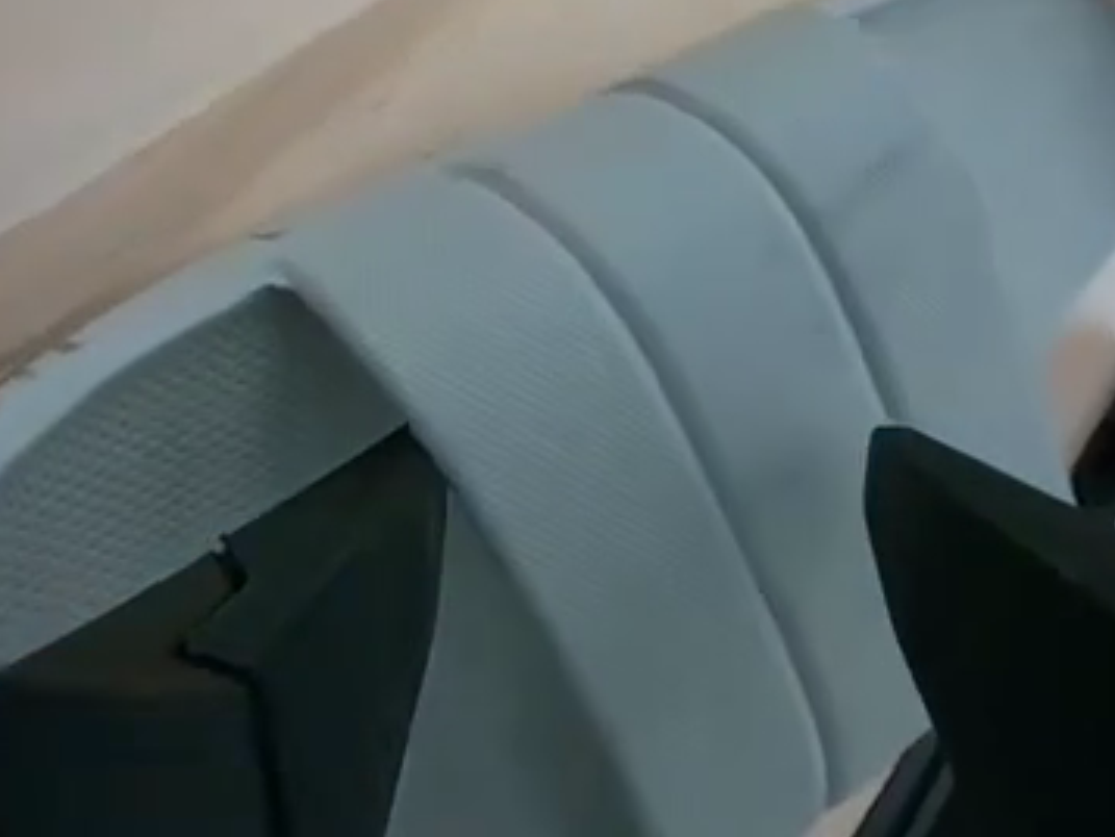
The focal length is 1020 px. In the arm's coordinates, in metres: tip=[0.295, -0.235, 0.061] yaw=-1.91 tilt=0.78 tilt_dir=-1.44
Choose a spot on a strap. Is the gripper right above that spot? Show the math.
Strap: pixel (623, 438)
Going straight down, the gripper lands at: (661, 466)
Error right in the image ≈ -0.005 m
Error up in the image ≈ 0.003 m
Image right, in the arm's axes = (cos(yaw), sin(yaw)) = (cos(-1.91), sin(-1.91)) = (-0.333, -0.943)
Image up, in the arm's axes = (-sin(yaw), cos(yaw)) = (0.943, -0.333)
Move = error right * image right + error up * image up = -0.005 * (-0.333, -0.943) + 0.003 * (0.943, -0.333) = (0.004, 0.004) m
Target = tip + move = (0.295, -0.235) + (0.004, 0.004) = (0.299, -0.231) m
Length of the move = sqrt(0.004^2 + 0.004^2) = 0.006 m
Lined up (within 0.02 m)? 0.006 < 0.02, so yes
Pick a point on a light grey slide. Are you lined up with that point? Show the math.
Light grey slide: pixel (591, 313)
Going straight down, the gripper lands at: (661, 466)
Error right in the image ≈ -0.008 m
Error up in the image ≈ 0.016 m
Image right, in the arm's axes = (cos(yaw), sin(yaw)) = (cos(-1.91), sin(-1.91)) = (-0.333, -0.943)
Image up, in the arm's axes = (-sin(yaw), cos(yaw)) = (0.943, -0.333)
Move = error right * image right + error up * image up = -0.008 * (-0.333, -0.943) + 0.016 * (0.943, -0.333) = (0.018, 0.002) m
Target = tip + move = (0.295, -0.235) + (0.018, 0.002) = (0.313, -0.233) m
Length of the move = sqrt(0.018^2 + 0.002^2) = 0.018 m
Lined up (within 0.02 m)? 0.018 < 0.02, so yes
